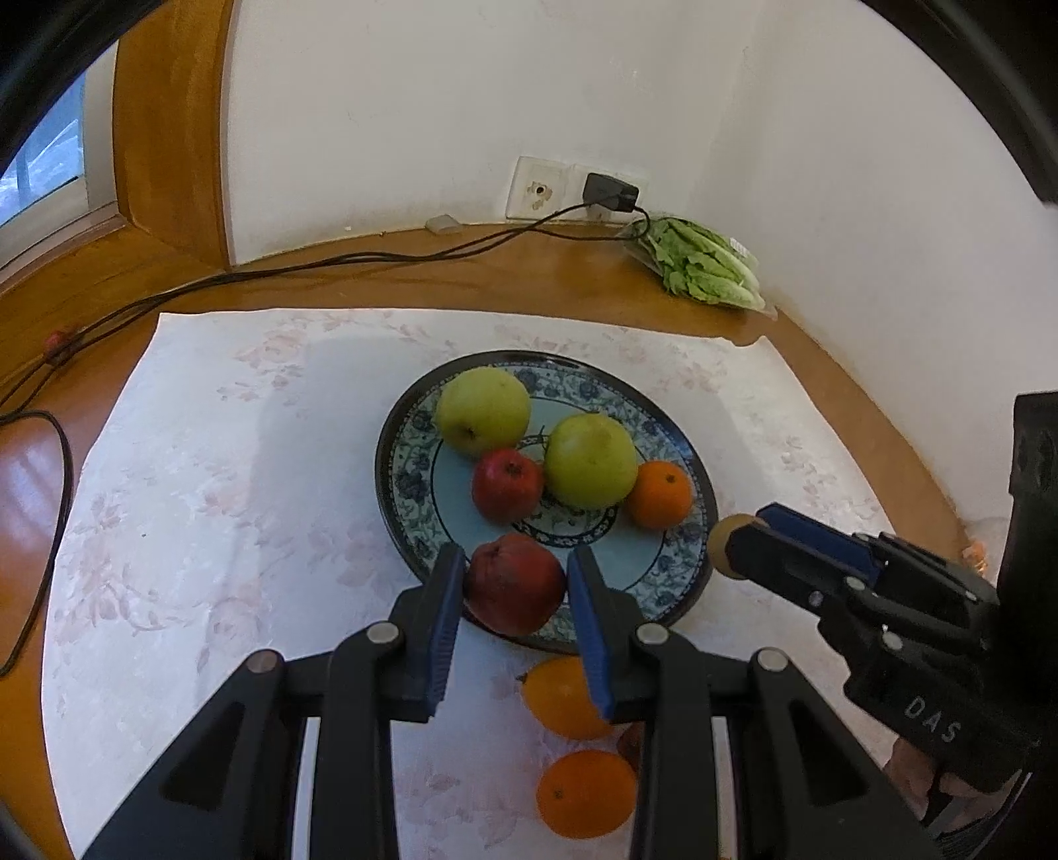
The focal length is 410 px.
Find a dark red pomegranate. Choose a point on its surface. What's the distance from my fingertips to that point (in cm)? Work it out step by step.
Where the fingertips would meet: pixel (515, 560), depth ≈ 13.1 cm
Dark red pomegranate: pixel (514, 583), depth ≈ 11.2 cm
Forward = object depth - fingertip depth = 11.2 - 13.1 = -1.9 cm
Right of the fingertips ≈ 0.0 cm
Down from the fingertips ≈ 0.2 cm
Total distance = sqrt(forward^2 + right^2 + down^2) = sqrt((-1.9)^2 + 0.0^2 + 0.2^2) = 1.9 cm
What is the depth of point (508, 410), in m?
0.180
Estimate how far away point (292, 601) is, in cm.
14.0
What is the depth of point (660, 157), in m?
0.509
